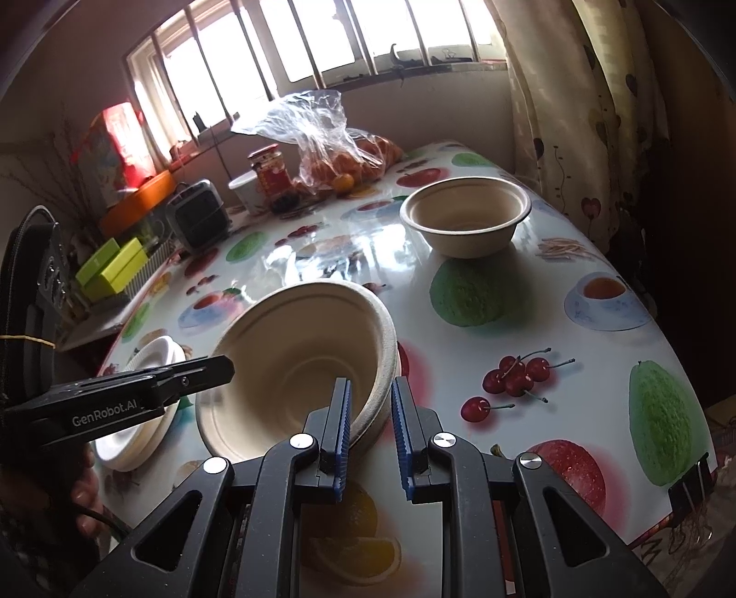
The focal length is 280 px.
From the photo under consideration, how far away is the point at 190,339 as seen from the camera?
30.5cm

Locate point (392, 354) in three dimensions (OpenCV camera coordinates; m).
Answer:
(0.012, 0.019, 0.131)

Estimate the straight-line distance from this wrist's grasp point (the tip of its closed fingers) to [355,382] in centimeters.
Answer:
4.7

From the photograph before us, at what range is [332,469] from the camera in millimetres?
70

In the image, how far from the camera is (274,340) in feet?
0.636

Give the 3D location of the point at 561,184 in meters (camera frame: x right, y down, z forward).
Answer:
(0.363, -0.239, 0.398)

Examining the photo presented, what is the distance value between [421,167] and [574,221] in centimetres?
32.0

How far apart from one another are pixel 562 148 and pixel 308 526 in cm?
62.4

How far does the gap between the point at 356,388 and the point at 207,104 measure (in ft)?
2.987

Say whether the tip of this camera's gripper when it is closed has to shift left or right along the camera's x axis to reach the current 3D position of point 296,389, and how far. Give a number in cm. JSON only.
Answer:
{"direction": "left", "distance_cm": 5.0}

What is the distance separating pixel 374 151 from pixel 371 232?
25.5cm

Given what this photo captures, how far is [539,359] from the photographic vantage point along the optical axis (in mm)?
168

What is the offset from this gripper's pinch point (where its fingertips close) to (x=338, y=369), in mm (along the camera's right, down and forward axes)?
(-20, 2, 57)

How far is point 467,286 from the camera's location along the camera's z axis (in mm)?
239

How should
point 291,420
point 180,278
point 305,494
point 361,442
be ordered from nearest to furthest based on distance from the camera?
point 305,494 < point 361,442 < point 291,420 < point 180,278

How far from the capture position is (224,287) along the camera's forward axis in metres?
0.366

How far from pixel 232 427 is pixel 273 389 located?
0.149 ft

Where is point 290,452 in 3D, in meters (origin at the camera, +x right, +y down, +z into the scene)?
(-0.022, 0.039, 0.071)

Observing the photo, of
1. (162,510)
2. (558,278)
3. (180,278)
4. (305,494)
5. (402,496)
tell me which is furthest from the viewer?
(180,278)

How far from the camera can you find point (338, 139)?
48.1 cm

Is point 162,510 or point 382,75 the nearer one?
point 162,510

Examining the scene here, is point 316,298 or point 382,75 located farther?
point 382,75

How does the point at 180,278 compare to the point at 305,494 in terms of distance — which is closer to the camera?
the point at 305,494

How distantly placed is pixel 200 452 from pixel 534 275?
0.327 metres

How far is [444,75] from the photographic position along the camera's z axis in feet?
1.660

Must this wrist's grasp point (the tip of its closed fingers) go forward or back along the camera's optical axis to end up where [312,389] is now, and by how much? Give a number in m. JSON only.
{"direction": "forward", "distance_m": 0.056}

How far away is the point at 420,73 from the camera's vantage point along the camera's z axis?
510 mm
